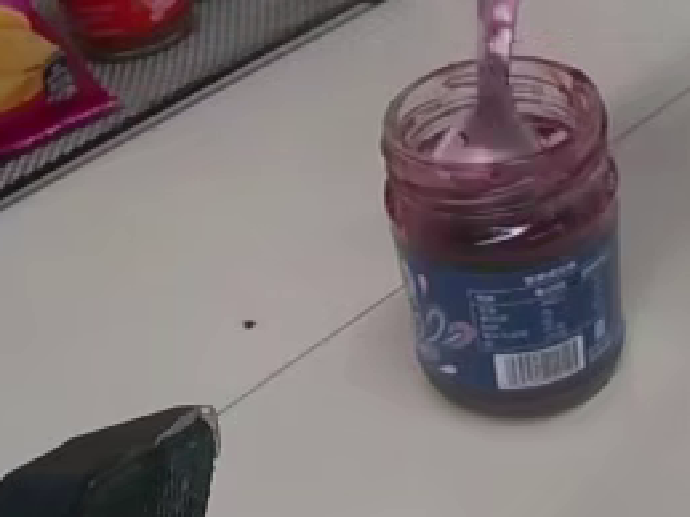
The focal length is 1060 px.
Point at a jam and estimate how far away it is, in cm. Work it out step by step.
Position in the image: (507, 241)
Edge pixels: (397, 243), (618, 232)
Span in the image = sqrt((618 - 397)**2 + (243 - 232)**2) = 221 px
True span ~ 5.4 cm
Distance from the camera = focal length * true span / span in the image = 1060 * 5.4 / 221 = 25.9 cm
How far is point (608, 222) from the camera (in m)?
0.26
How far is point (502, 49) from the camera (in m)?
0.26
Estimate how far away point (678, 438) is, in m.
0.28
